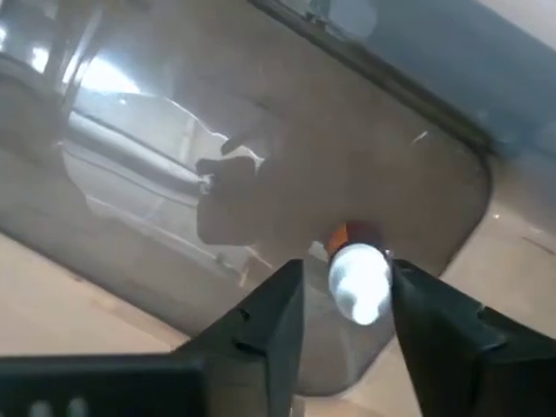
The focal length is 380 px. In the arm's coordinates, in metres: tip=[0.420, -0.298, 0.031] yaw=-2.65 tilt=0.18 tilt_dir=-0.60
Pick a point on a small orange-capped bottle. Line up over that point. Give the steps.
Small orange-capped bottle: at (358, 278)
Going straight down, the gripper lands at: (351, 274)
Error right in the image ~ 0.002 m
Error up in the image ~ 0.002 m
Image right, in the arm's axes = (cos(yaw), sin(yaw)) = (cos(-2.65), sin(-2.65)) = (-0.882, -0.472)
Image up, in the arm's axes = (-sin(yaw), cos(yaw)) = (0.472, -0.882)
Move = error right * image right + error up * image up = 0.002 * (-0.882, -0.472) + 0.002 * (0.472, -0.882) = (-0.001, -0.003) m
New position = tip + move = (0.420, -0.298) + (-0.001, -0.003) = (0.419, -0.301) m
Distance to move = sqrt((-0.001)**2 + (-0.003)**2) = 0.003 m
Lined up before the move (within 0.02 m)? 0.003 < 0.02, so yes
